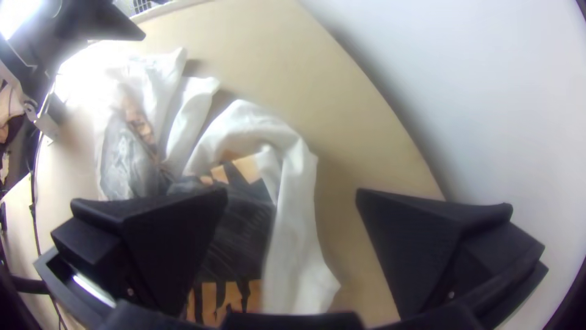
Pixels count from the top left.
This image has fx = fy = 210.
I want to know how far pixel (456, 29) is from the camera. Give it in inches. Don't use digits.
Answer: Twelve inches.
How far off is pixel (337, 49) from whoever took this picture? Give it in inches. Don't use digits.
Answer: Seventeen inches.
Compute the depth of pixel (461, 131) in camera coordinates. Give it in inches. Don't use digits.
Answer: Fifteen inches.
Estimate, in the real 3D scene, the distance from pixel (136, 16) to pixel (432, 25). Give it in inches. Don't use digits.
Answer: Thirty inches.
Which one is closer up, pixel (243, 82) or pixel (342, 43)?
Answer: Pixel (243, 82).
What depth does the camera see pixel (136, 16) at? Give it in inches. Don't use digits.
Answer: Fifteen inches.
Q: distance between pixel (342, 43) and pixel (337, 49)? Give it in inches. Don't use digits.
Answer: Thirteen inches.
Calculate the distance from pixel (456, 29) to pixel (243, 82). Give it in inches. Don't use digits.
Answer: Eighteen inches.
